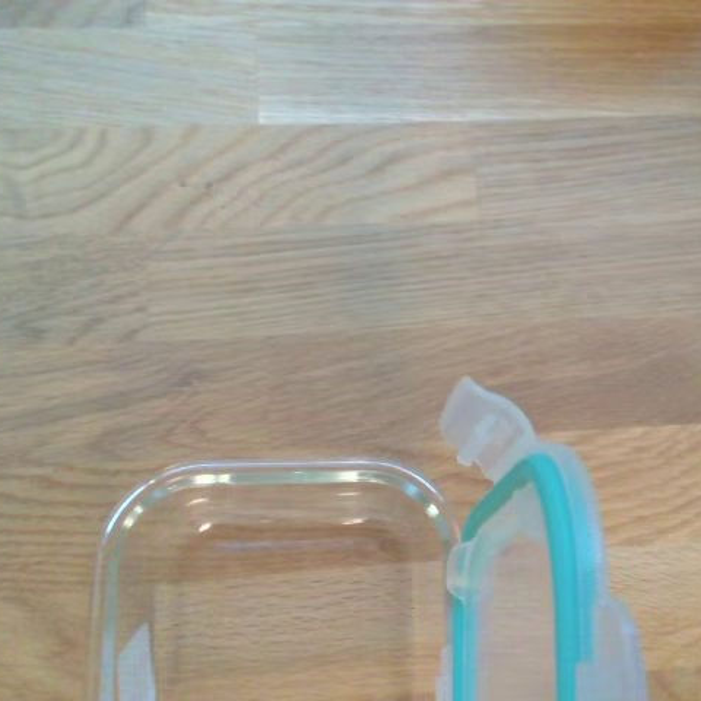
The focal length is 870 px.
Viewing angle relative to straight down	15°
